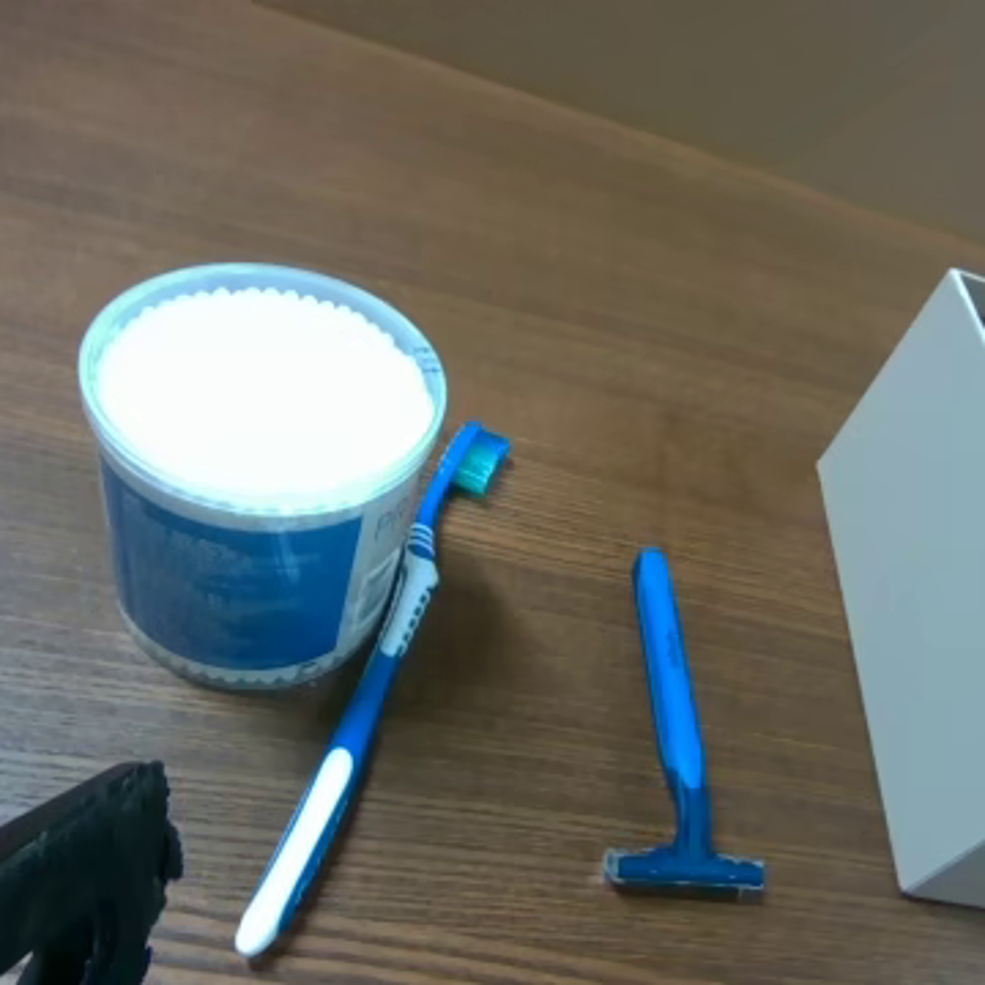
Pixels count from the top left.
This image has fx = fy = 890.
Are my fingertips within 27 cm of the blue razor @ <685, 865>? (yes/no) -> yes
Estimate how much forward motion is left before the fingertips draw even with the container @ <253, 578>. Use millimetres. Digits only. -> 99
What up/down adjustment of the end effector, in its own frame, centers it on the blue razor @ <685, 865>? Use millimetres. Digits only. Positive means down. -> 118
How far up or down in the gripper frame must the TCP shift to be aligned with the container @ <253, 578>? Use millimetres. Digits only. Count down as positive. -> 32
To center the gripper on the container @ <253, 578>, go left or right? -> left
